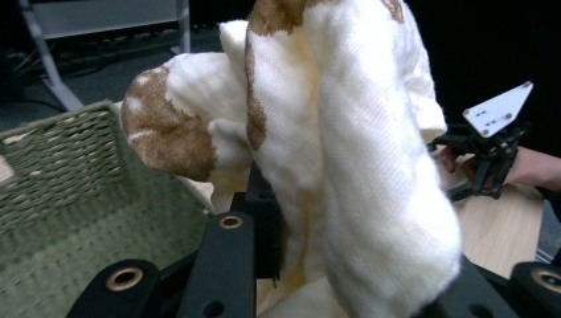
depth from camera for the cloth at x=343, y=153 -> 62 mm
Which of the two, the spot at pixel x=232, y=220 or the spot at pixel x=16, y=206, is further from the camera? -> the spot at pixel x=16, y=206
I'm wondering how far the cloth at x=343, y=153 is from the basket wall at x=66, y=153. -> 311 mm
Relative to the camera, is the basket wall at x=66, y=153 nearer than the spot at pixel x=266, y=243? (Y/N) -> N
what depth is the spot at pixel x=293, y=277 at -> 90 mm
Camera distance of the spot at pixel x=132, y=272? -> 60 mm
